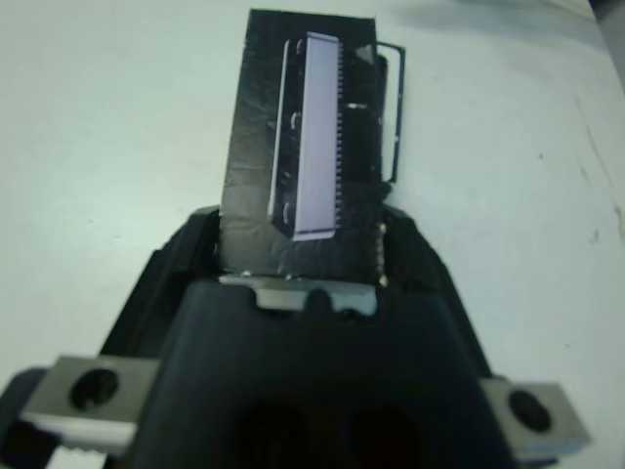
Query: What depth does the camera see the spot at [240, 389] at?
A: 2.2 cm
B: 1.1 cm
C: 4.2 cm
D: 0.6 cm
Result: C
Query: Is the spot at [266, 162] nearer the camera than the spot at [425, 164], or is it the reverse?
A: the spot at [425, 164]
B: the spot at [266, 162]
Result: B
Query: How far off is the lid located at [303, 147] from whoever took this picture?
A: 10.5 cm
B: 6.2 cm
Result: A
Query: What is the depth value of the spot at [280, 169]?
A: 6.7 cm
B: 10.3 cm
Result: B
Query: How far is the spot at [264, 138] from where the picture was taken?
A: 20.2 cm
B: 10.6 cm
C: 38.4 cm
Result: B
